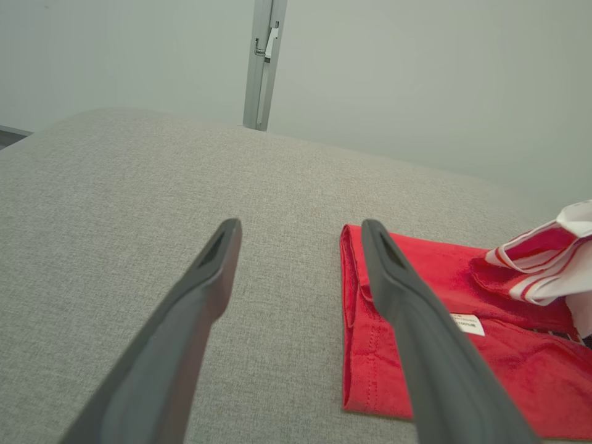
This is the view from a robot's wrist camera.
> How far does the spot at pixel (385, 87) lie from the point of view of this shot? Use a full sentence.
From where the picture was taken, the spot at pixel (385, 87) is about 675 millimeters away.
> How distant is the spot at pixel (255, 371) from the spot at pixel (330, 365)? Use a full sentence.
distance from the spot at pixel (330, 365) to the spot at pixel (255, 371) is roughly 47 millimeters
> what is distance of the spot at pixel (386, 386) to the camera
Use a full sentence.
From where the picture was taken, the spot at pixel (386, 386) is about 181 millimeters away.
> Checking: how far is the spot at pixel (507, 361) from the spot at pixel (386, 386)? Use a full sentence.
The direct distance between the spot at pixel (507, 361) and the spot at pixel (386, 386) works out to 89 millimeters.
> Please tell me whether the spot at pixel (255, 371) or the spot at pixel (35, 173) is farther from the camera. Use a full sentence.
Of the spot at pixel (255, 371) and the spot at pixel (35, 173), the camera is farther from the spot at pixel (35, 173).
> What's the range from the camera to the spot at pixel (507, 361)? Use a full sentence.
Along the camera's viewing axis, the spot at pixel (507, 361) is 200 millimeters out.
